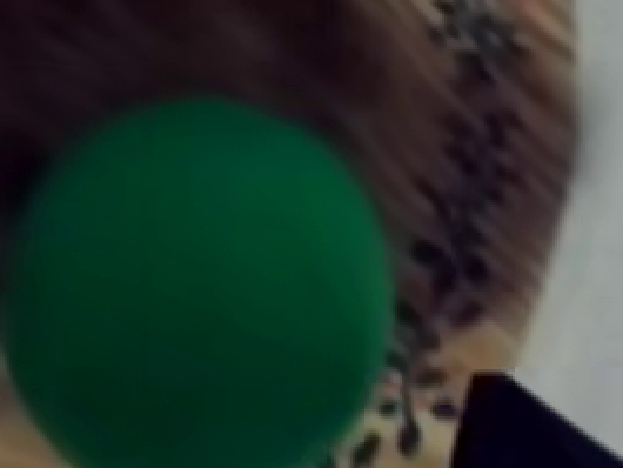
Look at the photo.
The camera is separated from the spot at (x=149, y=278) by 12.0 cm.
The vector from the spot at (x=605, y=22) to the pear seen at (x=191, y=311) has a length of 10.9 cm.
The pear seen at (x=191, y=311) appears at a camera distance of 12.1 cm.
